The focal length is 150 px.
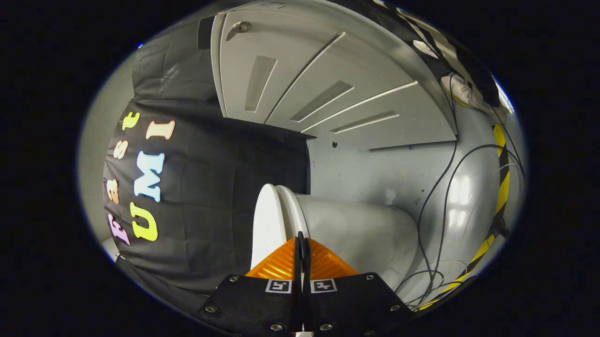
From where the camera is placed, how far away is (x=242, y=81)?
0.585 ft

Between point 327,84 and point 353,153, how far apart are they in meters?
0.535

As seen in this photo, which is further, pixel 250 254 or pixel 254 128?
pixel 254 128

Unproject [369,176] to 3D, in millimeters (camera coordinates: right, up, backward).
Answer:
(260, -10, -579)

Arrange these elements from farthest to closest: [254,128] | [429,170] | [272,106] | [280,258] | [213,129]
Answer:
[254,128] > [213,129] > [429,170] > [272,106] > [280,258]

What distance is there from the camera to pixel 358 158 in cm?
63.7

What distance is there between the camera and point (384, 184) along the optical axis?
0.515 meters

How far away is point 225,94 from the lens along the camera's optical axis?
0.223 meters

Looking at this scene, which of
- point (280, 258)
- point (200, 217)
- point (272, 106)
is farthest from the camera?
point (200, 217)

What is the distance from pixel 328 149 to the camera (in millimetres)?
863

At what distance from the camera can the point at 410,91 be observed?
0.412 ft

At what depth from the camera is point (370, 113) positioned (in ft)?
0.728

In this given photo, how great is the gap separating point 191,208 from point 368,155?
3.414ft

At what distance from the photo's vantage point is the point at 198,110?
33.88 inches

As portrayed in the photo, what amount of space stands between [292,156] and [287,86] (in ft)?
3.187

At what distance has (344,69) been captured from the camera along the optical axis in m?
0.127

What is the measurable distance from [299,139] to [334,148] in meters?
0.499

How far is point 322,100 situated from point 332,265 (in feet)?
0.804

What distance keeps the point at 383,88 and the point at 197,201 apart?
3.444 feet

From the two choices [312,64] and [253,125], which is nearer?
[312,64]

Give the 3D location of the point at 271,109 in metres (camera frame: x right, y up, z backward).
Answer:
(-0.069, 0.153, -0.283)

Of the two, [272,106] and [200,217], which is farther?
[200,217]

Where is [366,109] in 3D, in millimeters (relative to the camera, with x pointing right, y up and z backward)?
(99, 119, -210)
